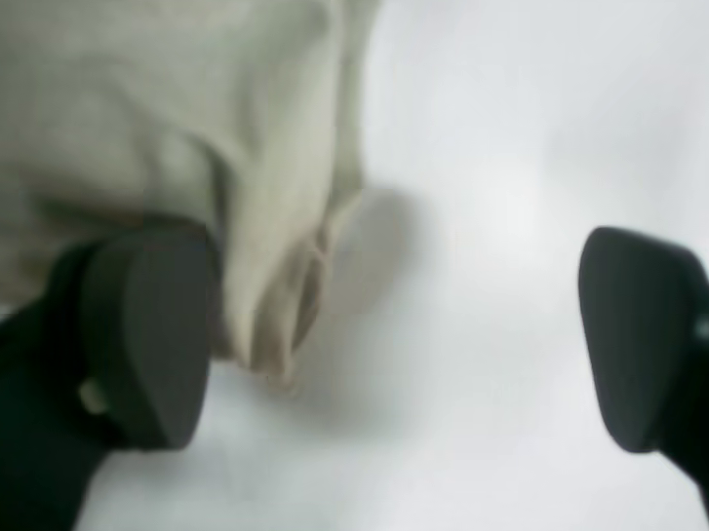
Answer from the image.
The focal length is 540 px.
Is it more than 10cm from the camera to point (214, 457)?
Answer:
yes
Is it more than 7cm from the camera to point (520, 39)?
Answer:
yes
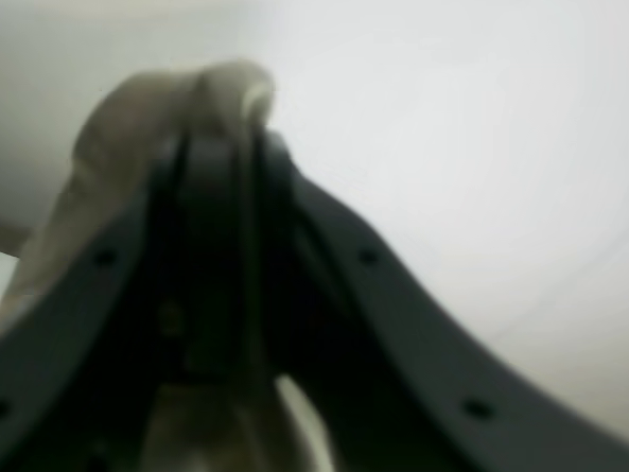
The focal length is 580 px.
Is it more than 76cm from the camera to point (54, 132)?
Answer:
no
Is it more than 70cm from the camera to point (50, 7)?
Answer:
no
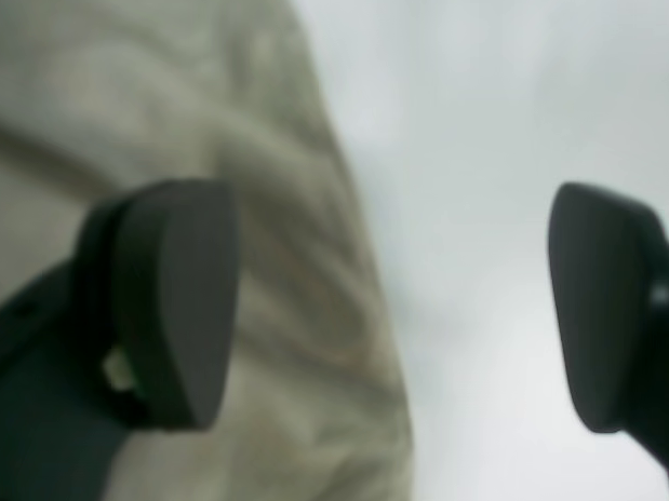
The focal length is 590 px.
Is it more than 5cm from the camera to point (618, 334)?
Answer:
yes
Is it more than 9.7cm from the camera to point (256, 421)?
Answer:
yes
